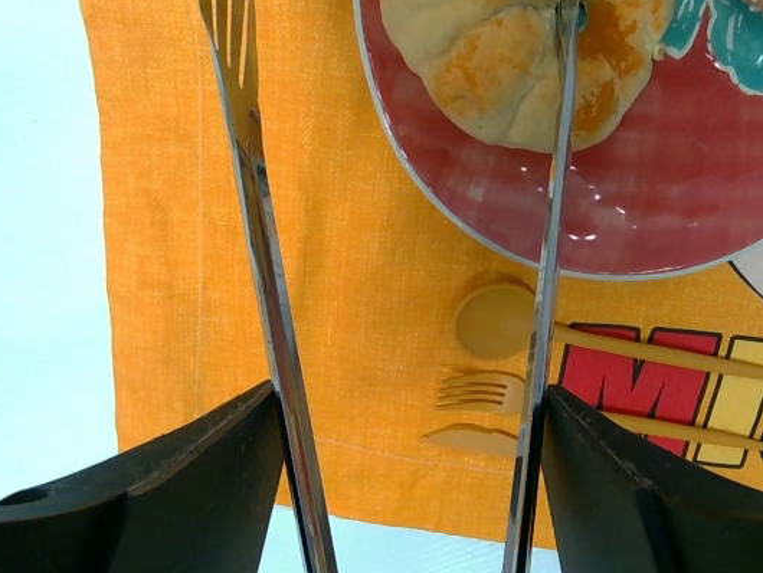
From the look of it, the plate at x=700, y=174 is 237 millimeters from the camera.
From the hand's current position, the plate at x=700, y=174 is to the right.
